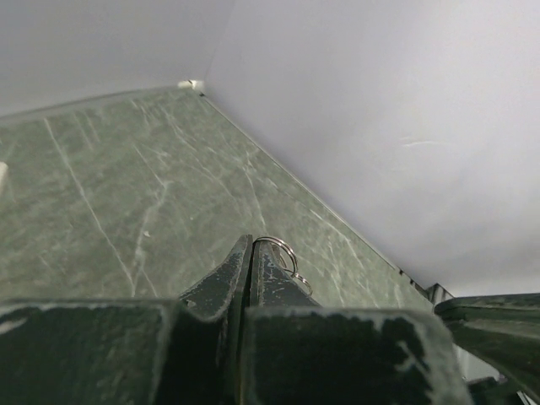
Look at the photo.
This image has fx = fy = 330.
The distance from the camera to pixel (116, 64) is 22.8 inches.
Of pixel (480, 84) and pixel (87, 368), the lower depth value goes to pixel (87, 368).
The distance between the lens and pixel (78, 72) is 21.0 inches.
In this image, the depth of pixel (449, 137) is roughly 22.6 inches.
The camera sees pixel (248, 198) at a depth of 23.9 inches.
